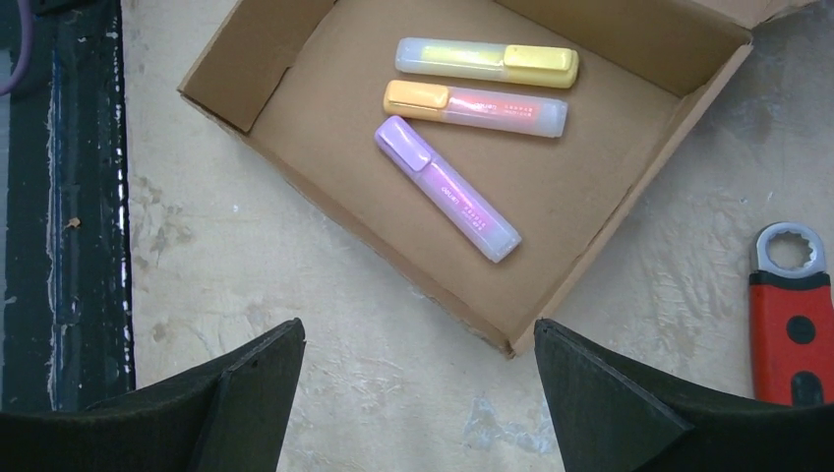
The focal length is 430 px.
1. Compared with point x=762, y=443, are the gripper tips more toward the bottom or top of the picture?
top
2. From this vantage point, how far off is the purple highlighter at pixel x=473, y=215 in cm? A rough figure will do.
25
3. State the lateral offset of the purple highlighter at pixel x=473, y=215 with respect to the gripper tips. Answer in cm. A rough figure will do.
right: 3
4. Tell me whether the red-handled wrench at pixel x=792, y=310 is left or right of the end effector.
right
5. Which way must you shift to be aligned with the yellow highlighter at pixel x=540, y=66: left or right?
right
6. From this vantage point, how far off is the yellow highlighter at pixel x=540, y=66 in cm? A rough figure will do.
26
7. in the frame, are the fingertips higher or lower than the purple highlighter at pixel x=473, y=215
lower
